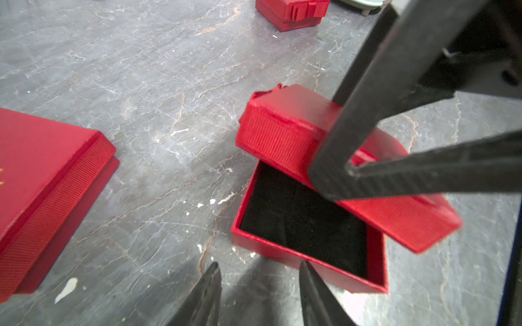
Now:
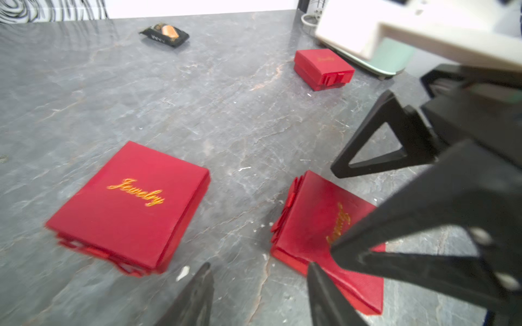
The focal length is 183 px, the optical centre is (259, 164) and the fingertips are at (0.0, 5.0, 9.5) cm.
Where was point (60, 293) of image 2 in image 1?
out of view
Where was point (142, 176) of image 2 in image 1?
out of view
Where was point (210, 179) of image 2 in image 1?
[125, 150]
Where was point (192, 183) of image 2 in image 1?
[64, 152]
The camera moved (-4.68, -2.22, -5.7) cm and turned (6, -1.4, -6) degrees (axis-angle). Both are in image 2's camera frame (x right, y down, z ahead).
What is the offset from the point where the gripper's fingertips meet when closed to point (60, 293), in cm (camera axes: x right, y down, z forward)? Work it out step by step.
In image 1: out of view, so can't triangulate
Estimated depth ≈ 13.5 cm
Right of the camera ≈ -14.8 cm
Down from the camera ≈ 8.9 cm
From the fingertips = (right, down, depth) − fingertips = (-14.8, 8.9, 13.5) − (0.0, 5.0, 9.5) = (-14.8, 3.9, 4.0) cm
Between the fingers? no
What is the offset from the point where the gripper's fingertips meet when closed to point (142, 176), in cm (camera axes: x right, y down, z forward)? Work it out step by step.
In image 1: out of view, so can't triangulate
Estimated depth ≈ 15.9 cm
Right of the camera = (x − centre x) × depth ÷ focal length = (142 − 259) × 15.9 ÷ 183 = -10.2 cm
Down from the camera = (y − centre y) × depth ÷ focal length = (176 − 164) × 15.9 ÷ 183 = 1.0 cm
From the fingertips = (right, down, depth) − fingertips = (-10.2, 1.0, 15.9) − (0.0, 5.0, 9.5) = (-10.2, -4.0, 6.4) cm
Between the fingers? no
